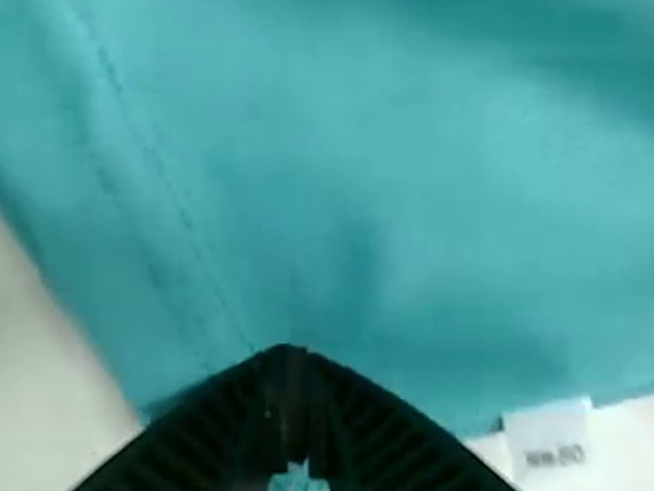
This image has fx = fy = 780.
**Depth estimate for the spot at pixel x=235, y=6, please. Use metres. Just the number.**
0.105

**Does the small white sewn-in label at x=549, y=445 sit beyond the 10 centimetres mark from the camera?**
Yes.

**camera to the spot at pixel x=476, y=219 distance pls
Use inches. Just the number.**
4.6

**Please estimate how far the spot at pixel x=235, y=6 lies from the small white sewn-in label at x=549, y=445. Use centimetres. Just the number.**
8.6

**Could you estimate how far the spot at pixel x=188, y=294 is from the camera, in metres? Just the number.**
0.119

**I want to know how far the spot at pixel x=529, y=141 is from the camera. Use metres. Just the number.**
0.114

